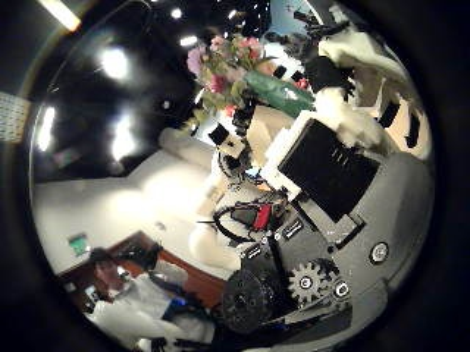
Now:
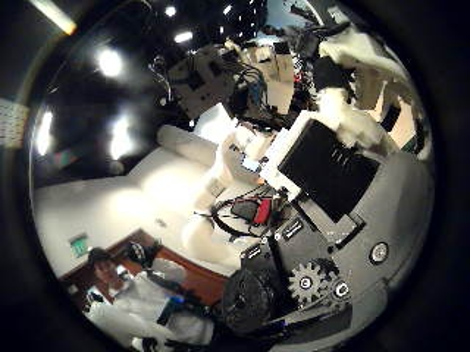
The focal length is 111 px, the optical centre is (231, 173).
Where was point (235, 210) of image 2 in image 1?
[235, 215]
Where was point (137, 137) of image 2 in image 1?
[138, 138]
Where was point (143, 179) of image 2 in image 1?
[143, 181]
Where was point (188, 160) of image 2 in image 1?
[189, 164]
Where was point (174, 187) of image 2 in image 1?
[174, 190]
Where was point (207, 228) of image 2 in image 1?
[211, 234]
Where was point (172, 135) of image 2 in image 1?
[174, 138]
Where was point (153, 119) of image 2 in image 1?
[154, 121]
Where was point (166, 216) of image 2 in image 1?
[166, 219]
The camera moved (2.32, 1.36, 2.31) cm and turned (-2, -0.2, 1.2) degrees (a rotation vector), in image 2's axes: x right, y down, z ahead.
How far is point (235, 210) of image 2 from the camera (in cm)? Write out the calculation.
In image 1: (235, 215)
Lens distortion: small
With the camera's turn undone = (235, 215) rotated by (2, 0.2, -1.2) degrees = (236, 211)
Parallax in x = 236 - 235 = 1 px, too small to triangulate
Depth by eye: about 224.1 cm
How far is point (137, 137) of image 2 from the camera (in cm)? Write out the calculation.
In image 1: (138, 138)
Lens distortion: too large to triangulate
Depth by eye: about 226.4 cm
